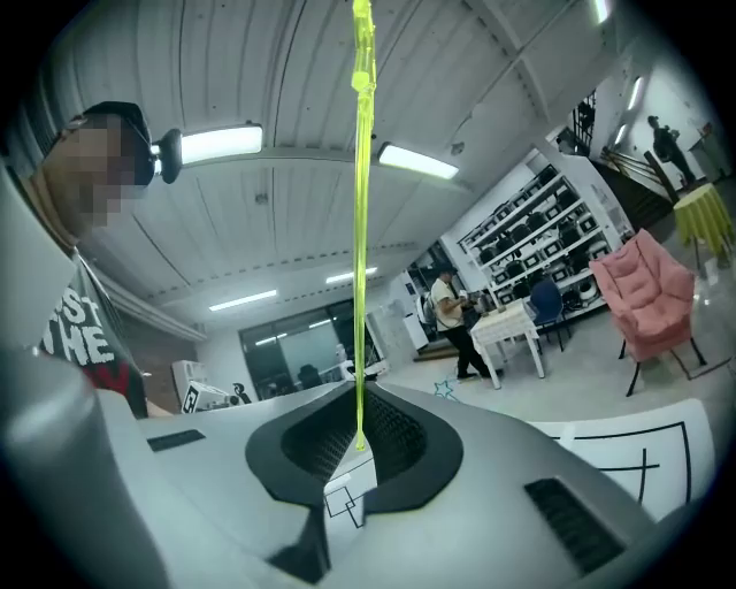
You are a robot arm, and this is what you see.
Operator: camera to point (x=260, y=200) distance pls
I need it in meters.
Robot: 1.598 m.
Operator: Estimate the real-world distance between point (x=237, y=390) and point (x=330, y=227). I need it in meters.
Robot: That's roughly 2.849 m.
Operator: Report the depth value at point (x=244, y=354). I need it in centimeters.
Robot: Maybe 379.1 cm.
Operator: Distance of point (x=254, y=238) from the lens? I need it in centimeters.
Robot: I'd say 205.8 cm.
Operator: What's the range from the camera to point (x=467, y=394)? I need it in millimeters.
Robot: The camera is 1834 mm from point (x=467, y=394).
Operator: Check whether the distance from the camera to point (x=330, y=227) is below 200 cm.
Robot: nope
